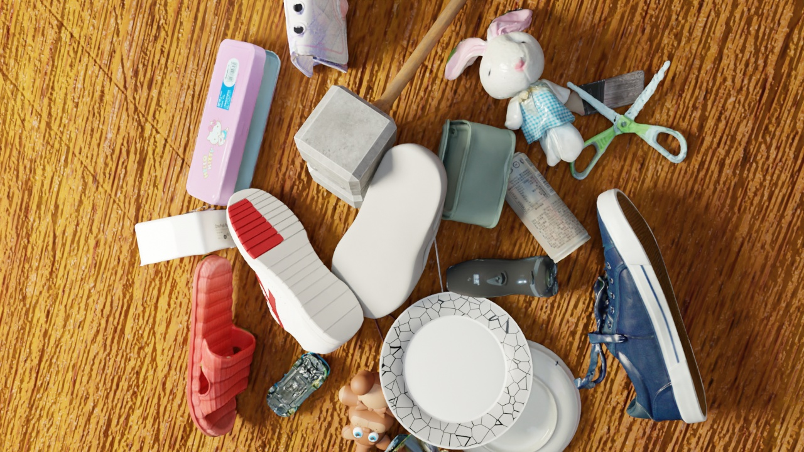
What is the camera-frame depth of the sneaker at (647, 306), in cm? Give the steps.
Opposite edges: (608, 189), (682, 421)
Actual size parallel to the image plane: about 29.5 cm
Size in the image = sqrt((682 - 608)^2 + (421 - 189)^2) = 244 px
Focal length: about 580 px
Distance from the camera = focal length * actual size / size in the image = 580 * 29.5 / 244 = 70.1 cm
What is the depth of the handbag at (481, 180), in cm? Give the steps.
Opposite edges: (477, 123), (477, 225)
Actual size parallel to the image plane: about 12.4 cm
Size in the image = 225 - 123 = 102 px
Distance from the camera = focal length * actual size / size in the image = 580 * 12.4 / 102 = 70.5 cm
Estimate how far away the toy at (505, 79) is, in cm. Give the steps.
Opposite edges: (459, 42), (583, 147)
Actual size parallel to the image plane: about 18.9 cm
Size in the image = sqrt((583 - 459)^2 + (147 - 42)^2) = 162 px
Distance from the camera = focal length * actual size / size in the image = 580 * 18.9 / 162 = 67.7 cm
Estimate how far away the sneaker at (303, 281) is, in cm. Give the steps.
Opposite edges: (232, 194), (344, 343)
Actual size parallel to the image plane: about 24.4 cm
Size in the image = sqrt((344 - 232)^2 + (343 - 194)^2) = 186 px
Distance from the camera = focal length * actual size / size in the image = 580 * 24.4 / 186 = 76.1 cm
